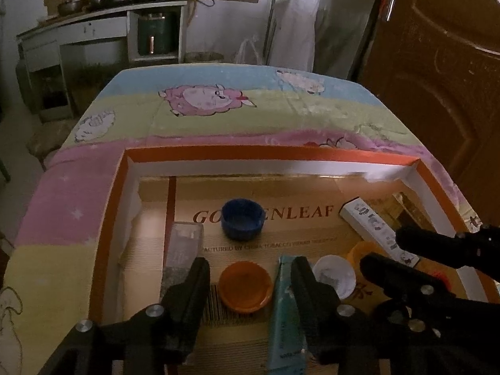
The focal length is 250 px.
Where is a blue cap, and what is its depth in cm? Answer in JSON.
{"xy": [242, 216], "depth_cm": 17.1}
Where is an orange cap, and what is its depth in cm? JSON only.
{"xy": [245, 286], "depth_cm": 13.4}
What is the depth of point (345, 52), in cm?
107.5
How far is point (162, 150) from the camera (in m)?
0.18
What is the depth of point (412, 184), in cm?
23.4
